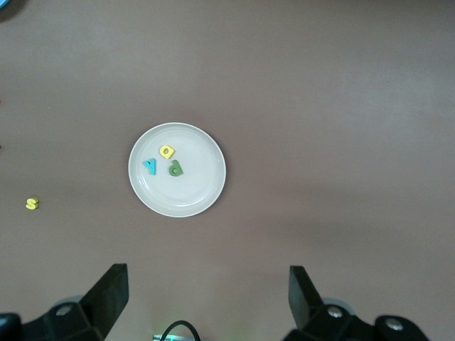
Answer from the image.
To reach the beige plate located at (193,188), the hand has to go left.
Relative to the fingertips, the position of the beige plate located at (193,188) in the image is higher.
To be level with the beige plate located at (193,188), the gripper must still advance 426 mm.
